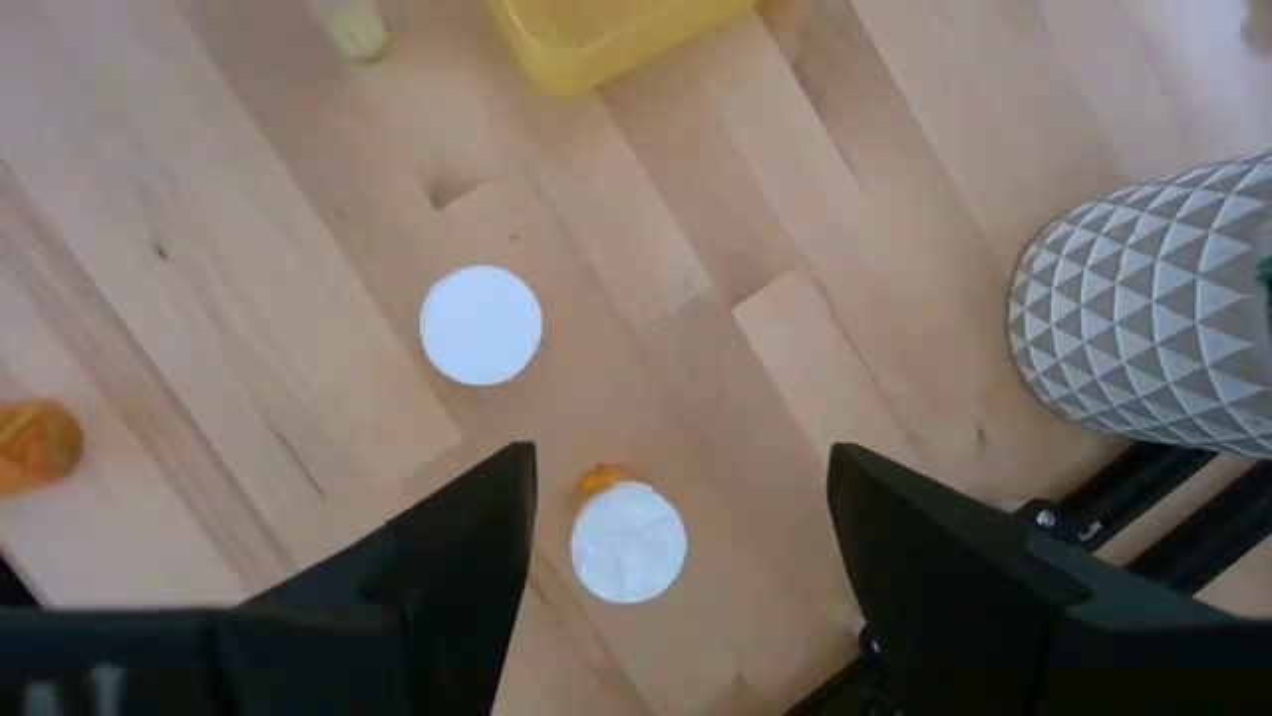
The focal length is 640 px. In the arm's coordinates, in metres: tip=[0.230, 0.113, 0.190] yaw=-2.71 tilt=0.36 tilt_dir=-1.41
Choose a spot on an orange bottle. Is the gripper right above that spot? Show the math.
Orange bottle: at (36, 442)
Spot straight below the gripper: (614, 393)
Gap right in the image ≈ -0.235 m
Gap up in the image ≈ -0.017 m
Image right, in the arm's axes = (cos(yaw), sin(yaw)) = (cos(-2.71), sin(-2.71)) = (-0.908, -0.418)
Image up, in the arm's axes = (-sin(yaw), cos(yaw)) = (0.418, -0.908)
Move = gap right × image right + gap up × image up = -0.235 × (-0.908, -0.418) + (-0.017) × (0.418, -0.908) = (0.206, 0.114) m
New position = tip + move = (0.230, 0.113) + (0.206, 0.114) = (0.436, 0.227) m
Length of the move = √(0.206² + 0.114²) = 0.235 m
Lined up (within 0.02 m)? 0.235 ≥ 0.02, so no
